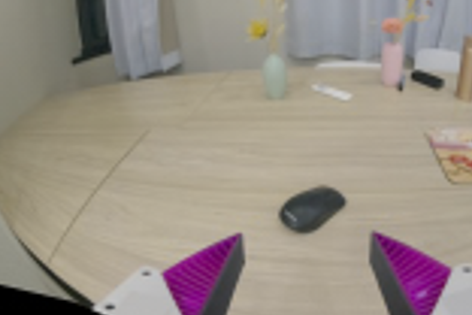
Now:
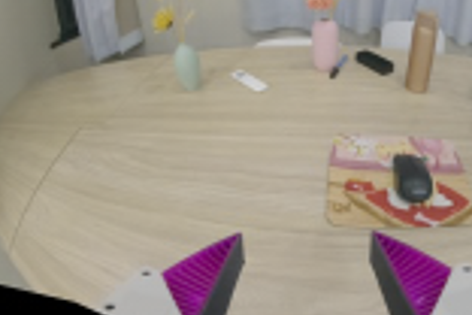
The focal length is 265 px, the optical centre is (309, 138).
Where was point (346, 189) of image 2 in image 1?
[451, 161]
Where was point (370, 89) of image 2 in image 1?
[432, 98]
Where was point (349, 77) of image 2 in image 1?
[412, 91]
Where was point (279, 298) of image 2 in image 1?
[442, 235]
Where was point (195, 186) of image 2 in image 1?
[328, 168]
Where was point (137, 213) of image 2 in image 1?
[274, 195]
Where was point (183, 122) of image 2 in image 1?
[284, 122]
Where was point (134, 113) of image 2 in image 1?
[220, 116]
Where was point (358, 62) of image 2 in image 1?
[413, 80]
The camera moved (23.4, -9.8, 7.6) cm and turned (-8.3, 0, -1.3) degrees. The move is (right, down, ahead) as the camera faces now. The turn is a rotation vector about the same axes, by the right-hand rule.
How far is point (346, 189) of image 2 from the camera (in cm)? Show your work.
Match in image 1: (451, 161)
Lens distortion: too large to triangulate
Estimated depth ~ 41.7 cm
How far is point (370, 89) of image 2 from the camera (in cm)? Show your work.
Match in image 1: (432, 98)
Lens distortion: too large to triangulate
Estimated depth ~ 66.4 cm
